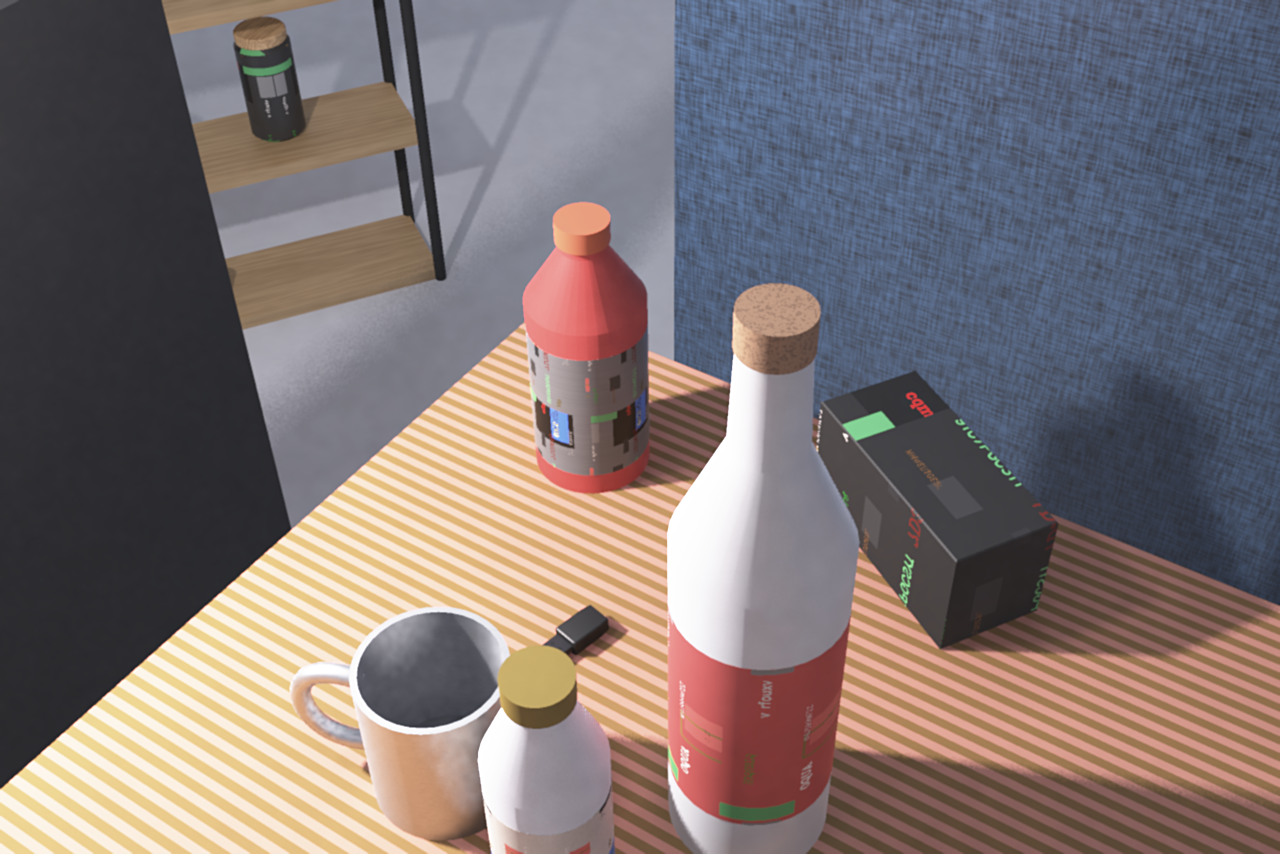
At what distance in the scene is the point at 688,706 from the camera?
636 millimetres

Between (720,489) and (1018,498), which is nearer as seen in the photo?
(720,489)

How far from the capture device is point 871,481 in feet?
2.65

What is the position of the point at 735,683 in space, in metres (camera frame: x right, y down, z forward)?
(0.038, 0.103, 0.605)

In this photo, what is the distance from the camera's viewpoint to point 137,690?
0.78 metres

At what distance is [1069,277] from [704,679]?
49.9cm

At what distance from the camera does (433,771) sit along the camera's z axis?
26.57 inches

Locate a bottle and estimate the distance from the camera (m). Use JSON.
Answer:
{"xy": [545, 762], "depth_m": 0.581}

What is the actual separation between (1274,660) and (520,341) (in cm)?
49.0

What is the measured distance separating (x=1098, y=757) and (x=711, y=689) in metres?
0.24

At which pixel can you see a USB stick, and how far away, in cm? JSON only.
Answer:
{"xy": [579, 631], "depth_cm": 79.2}

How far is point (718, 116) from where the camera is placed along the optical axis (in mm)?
1077

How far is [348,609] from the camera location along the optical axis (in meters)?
0.82

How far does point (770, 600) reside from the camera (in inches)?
22.46

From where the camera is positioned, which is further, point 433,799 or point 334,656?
point 334,656

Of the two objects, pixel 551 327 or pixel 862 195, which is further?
pixel 862 195

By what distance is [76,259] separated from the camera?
1090mm

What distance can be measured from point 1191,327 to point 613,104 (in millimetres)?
1720

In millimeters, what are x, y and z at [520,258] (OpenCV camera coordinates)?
(-178, -251, 2240)
